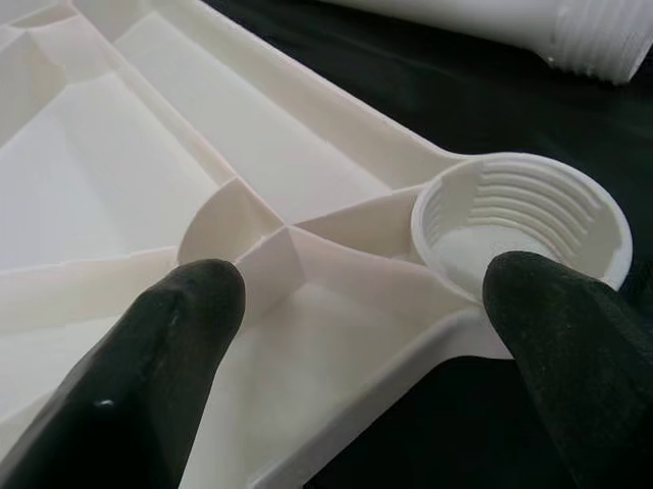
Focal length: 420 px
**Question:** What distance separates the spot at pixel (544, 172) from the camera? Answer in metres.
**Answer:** Around 0.121 m.

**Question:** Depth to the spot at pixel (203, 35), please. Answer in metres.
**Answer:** Around 0.254 m.

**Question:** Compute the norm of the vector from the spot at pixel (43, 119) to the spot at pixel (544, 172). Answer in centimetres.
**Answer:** Around 26.3 cm.

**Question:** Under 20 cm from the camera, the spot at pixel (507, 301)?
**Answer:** Yes.

